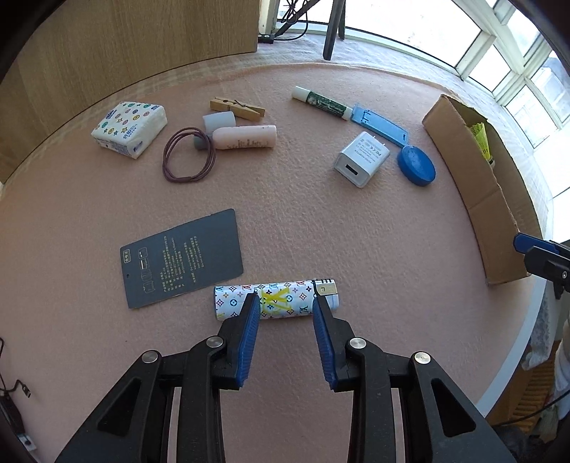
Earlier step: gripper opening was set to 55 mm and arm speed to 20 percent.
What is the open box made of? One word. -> Cardboard
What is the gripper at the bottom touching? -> Its fingers are at a small white packet with a colorful pattern.
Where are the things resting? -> They are on a smooth, pinkish-tan tabletop.
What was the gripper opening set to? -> The gripper opening was set to 55 mm.
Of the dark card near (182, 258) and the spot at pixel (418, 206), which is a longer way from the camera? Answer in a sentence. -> The spot at pixel (418, 206) is more distant.
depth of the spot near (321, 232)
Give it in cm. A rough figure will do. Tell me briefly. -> Approximately 17 centimetres.
